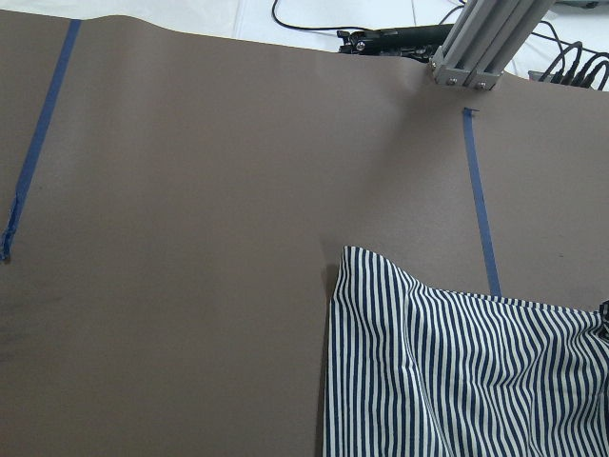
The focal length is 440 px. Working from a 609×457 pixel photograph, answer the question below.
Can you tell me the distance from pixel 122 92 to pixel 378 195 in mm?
253

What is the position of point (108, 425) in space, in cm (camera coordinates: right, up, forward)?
(-13.2, -13.1, 29.7)

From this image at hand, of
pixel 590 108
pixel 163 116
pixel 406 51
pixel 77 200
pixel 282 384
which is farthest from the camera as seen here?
pixel 406 51

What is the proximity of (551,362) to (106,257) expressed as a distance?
1.191 feet

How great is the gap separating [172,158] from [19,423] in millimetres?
226

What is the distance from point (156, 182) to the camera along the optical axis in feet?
1.233

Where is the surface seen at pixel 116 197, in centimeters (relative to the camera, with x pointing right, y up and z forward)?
(-15.5, 2.8, 36.4)

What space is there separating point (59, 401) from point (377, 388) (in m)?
0.222

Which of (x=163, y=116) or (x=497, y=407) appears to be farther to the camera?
(x=163, y=116)

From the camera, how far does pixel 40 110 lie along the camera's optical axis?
38.6cm

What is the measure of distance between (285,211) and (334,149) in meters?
0.083

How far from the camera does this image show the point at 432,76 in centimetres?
47.3

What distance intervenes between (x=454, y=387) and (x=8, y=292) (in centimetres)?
34.0

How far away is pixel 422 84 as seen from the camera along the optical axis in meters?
0.469

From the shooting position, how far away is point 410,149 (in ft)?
1.421

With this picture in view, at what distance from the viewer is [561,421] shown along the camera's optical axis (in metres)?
0.341

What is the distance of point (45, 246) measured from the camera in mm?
339

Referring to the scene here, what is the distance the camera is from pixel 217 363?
0.324 meters

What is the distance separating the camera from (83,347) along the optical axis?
314 mm

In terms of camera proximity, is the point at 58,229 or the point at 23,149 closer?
the point at 58,229

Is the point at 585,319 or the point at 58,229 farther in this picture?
the point at 585,319

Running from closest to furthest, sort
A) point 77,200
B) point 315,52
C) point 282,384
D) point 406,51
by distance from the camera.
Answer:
1. point 282,384
2. point 77,200
3. point 315,52
4. point 406,51

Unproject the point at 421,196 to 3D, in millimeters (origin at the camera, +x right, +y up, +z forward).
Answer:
(108, 32, 412)
